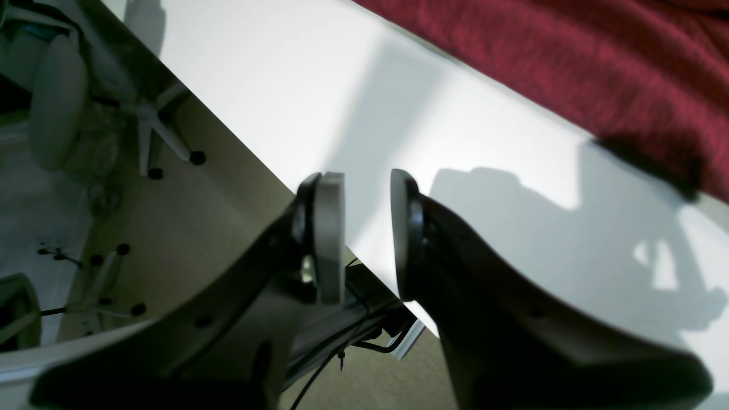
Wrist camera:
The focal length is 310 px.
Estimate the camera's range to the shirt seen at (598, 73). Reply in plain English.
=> Maybe 15.1 centimetres.
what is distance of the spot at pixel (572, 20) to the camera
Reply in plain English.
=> 15.4 centimetres from the camera.
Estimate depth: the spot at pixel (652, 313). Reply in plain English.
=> 15.0 centimetres from the camera.
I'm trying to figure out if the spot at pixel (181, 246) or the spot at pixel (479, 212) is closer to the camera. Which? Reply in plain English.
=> The spot at pixel (479, 212) is closer.
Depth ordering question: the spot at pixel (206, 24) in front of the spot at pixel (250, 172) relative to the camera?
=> yes
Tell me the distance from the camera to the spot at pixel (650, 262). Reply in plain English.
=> 15.0 centimetres.
